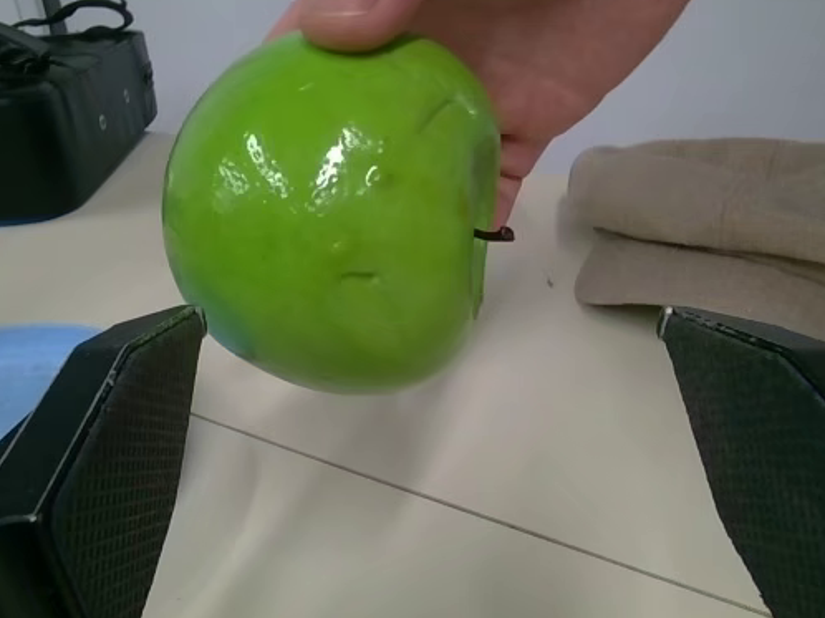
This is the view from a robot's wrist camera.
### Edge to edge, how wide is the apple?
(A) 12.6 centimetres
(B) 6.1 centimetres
(B) 6.1 centimetres

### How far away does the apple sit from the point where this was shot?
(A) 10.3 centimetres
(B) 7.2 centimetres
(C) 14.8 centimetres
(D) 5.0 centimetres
(A) 10.3 centimetres

